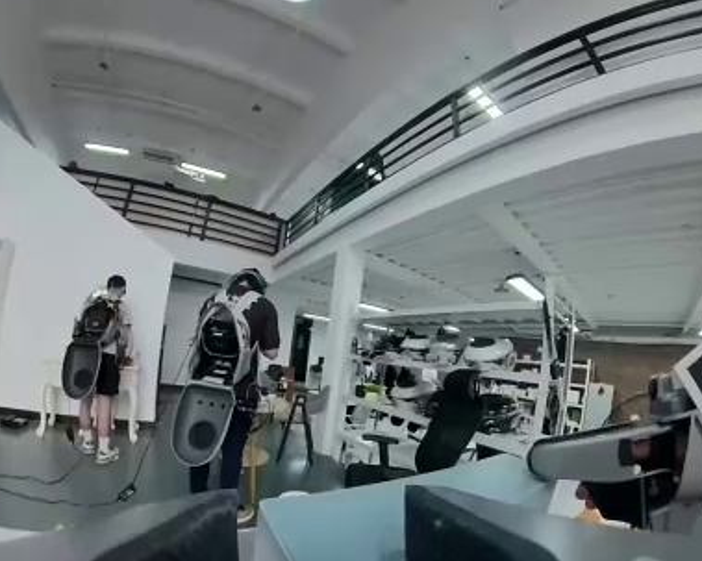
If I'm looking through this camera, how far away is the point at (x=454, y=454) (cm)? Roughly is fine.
117 centimeters
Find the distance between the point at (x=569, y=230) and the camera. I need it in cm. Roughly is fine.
251 centimeters
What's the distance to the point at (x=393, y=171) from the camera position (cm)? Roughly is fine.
350 centimeters
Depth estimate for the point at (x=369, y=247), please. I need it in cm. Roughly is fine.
317 centimeters
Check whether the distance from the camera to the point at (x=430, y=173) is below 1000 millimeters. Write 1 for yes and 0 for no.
0
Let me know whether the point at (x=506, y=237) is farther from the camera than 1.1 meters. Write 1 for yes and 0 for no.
1
